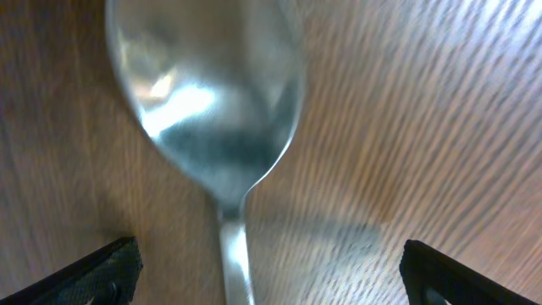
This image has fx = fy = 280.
In the camera picture, the vertical way to aim at the spoon located at <206, 54> is up.
From the hand's current position, the spoon located at <206, 54> is to the left.
The distance from the camera to the spoon located at <206, 54> comes out to 3 inches.
